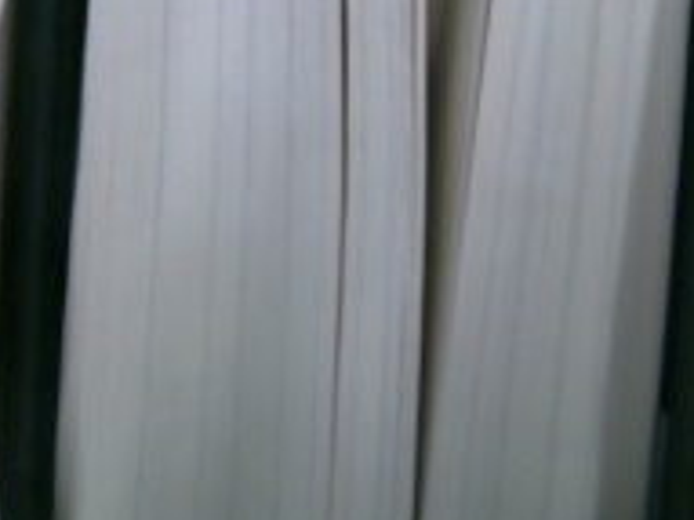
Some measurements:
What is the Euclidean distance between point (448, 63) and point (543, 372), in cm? 2.5
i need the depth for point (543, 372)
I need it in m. 0.063
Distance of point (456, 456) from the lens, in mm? 63
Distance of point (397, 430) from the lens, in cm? 6.2
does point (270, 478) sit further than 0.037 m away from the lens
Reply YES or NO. YES
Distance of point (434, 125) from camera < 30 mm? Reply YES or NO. NO
